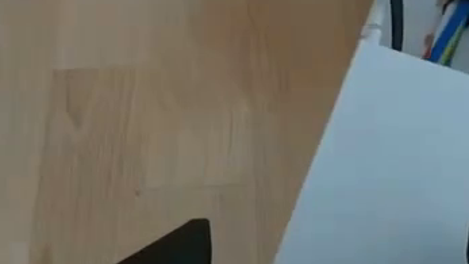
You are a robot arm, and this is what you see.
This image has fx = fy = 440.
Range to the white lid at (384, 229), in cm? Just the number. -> 11.1
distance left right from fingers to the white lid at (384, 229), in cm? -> 1.3 to the right
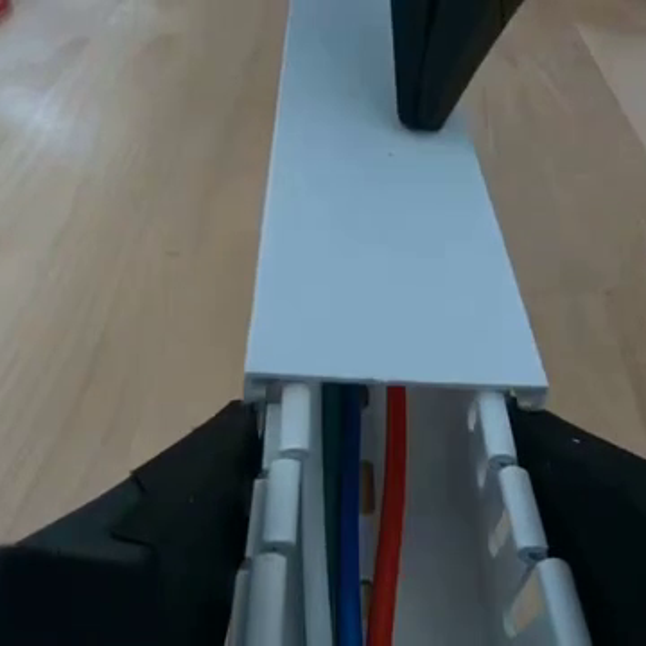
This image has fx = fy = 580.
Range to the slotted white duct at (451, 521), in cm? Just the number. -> 13.0
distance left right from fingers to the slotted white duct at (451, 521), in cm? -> 1.6 to the right
